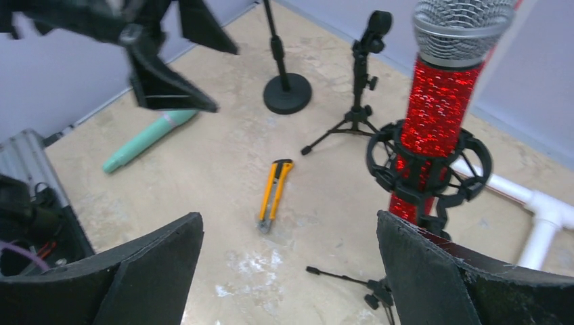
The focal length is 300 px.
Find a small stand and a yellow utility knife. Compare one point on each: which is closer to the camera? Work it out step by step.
Small stand: at (288, 93), depth ≈ 63.8 cm
Yellow utility knife: at (281, 166), depth ≈ 55.3 cm
Depths: 55.3 < 63.8
Closer: yellow utility knife
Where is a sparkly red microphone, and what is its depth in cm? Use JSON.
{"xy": [461, 26], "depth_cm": 15.3}
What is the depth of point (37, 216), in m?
0.516
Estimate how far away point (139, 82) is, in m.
0.290
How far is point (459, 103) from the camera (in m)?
0.189
